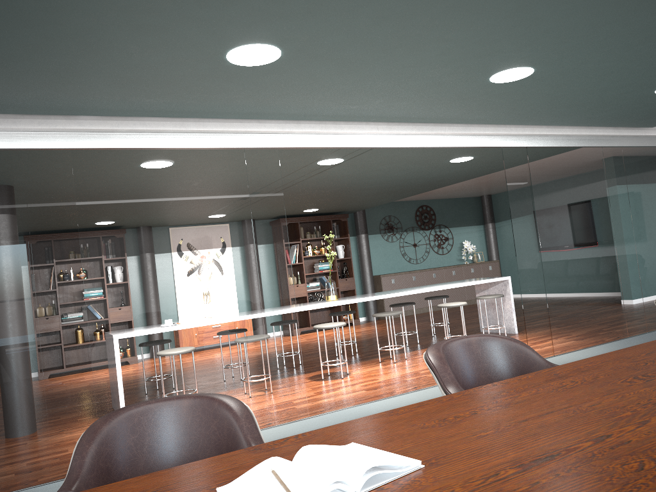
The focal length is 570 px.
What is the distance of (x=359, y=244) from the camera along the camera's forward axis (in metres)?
10.6

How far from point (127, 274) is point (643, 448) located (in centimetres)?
290

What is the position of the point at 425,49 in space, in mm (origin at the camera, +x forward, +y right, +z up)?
(2732, 467, 944)

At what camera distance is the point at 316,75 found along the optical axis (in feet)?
9.55

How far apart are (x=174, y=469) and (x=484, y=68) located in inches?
108

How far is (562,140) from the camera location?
16.5ft

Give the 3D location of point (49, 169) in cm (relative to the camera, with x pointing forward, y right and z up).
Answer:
(313, -153, 42)

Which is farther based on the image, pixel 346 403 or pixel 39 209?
pixel 346 403

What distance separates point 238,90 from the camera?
300 centimetres

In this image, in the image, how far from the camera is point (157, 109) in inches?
125

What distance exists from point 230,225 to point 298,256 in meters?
6.23

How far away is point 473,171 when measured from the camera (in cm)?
703

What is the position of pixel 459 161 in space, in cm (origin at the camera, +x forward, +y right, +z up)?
(608, 141, 90)

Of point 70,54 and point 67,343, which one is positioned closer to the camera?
point 70,54

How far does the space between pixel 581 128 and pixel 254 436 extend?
185 inches

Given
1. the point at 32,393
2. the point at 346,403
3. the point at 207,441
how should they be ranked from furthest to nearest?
the point at 346,403 > the point at 32,393 > the point at 207,441

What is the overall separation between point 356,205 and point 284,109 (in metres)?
6.06

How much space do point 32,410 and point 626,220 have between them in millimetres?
5112

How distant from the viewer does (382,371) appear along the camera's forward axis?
215 inches

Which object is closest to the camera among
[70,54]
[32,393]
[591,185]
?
[70,54]

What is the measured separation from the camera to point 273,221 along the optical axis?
373cm

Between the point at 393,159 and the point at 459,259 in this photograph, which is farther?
the point at 459,259

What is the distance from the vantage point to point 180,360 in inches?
132
